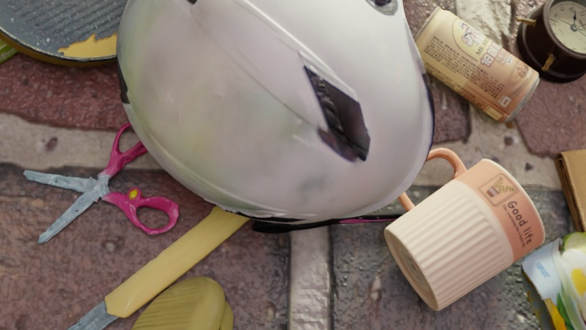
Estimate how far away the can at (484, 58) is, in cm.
70.3
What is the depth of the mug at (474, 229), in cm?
62.7
